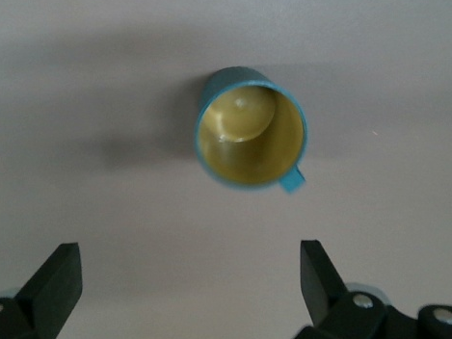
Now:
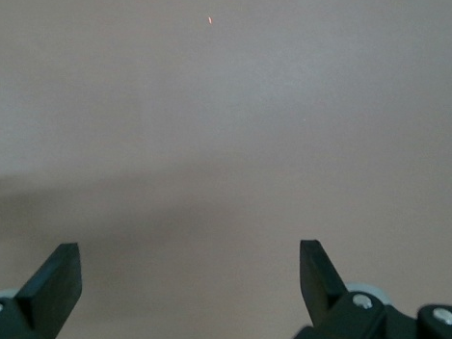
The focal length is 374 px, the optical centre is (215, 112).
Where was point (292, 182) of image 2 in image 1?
[337, 225]
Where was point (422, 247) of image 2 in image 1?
out of view
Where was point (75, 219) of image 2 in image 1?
out of view
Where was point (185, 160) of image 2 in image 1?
[169, 184]
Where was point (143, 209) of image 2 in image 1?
[97, 253]
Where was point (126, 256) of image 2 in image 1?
[72, 314]
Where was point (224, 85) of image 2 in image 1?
[245, 64]
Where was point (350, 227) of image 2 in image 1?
[410, 288]
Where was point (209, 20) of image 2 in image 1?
out of view
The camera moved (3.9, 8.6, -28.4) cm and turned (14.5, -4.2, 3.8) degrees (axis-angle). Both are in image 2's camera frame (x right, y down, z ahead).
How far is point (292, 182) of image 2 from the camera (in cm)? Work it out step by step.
Match in image 1: (337, 225)
Lens distortion: small
Corrected for the turn = (337, 225) rotated by (-14.5, 4.2, -3.8) degrees = (397, 334)
Shift in y = 334 - 182 = 152 px
Pixels from centre = 334 - 112 = 222 px
Depth = (focal length × move down - pixels from centre × move ahead) / shift = (374 × 8.6 - 222 × (-28.4)) / 152 = (3216.4 - (-6304.8)) / 152 = 9521.2 / 152 = 62.6 cm
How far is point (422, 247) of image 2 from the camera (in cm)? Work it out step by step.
Match in image 1: out of view, so can't triangulate
Estimated depth ≈ 62.0 cm
